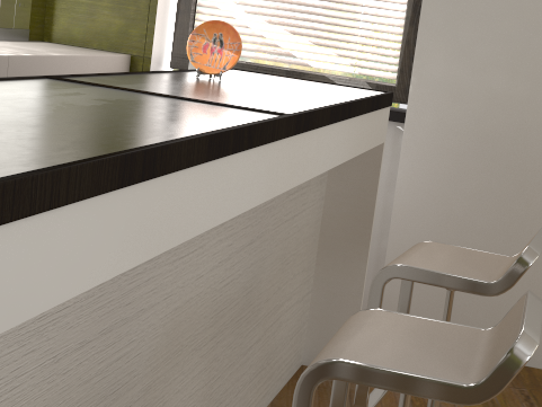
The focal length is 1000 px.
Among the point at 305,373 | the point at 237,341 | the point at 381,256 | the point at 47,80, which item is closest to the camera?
the point at 305,373

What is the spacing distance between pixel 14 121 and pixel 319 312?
95.3 inches

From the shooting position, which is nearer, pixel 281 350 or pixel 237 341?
pixel 237 341

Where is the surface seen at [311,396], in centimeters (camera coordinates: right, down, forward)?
(8, 37, 194)

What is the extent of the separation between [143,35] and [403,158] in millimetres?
1371

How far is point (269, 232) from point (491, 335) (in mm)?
1201

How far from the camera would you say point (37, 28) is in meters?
4.83

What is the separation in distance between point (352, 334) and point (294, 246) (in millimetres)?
1508

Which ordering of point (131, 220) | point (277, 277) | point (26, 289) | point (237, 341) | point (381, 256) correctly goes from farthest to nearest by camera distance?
point (381, 256), point (277, 277), point (237, 341), point (131, 220), point (26, 289)

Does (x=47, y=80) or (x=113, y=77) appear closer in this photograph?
(x=47, y=80)

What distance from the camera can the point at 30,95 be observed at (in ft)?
7.08

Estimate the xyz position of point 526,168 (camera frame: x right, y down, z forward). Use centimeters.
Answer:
(110, -15, 422)

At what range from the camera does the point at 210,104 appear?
2.46 metres

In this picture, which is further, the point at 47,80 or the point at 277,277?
the point at 277,277

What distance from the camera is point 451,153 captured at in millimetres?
4299

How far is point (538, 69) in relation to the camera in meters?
4.14

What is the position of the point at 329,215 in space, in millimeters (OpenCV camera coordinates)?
(232, 48, 3936)

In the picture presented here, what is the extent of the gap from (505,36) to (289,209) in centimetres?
140

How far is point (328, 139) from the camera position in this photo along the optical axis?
2864mm

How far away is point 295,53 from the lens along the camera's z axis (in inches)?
187

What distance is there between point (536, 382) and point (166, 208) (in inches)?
112

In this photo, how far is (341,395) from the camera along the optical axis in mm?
2330

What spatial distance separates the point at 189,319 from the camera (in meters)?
2.61
